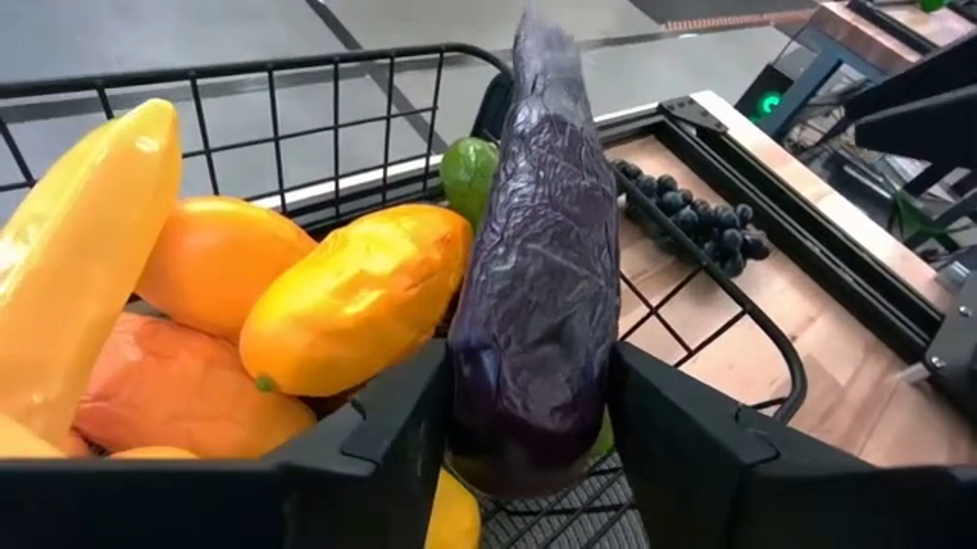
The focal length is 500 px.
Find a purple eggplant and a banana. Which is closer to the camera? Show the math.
Purple eggplant: pixel (544, 261), depth ≈ 10.0 cm
Banana: pixel (77, 261), depth ≈ 14.6 cm
Comparison: 10.0 < 14.6
Closer to the camera: purple eggplant
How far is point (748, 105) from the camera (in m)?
1.862
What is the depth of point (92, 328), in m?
0.151
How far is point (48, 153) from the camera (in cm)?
124.3
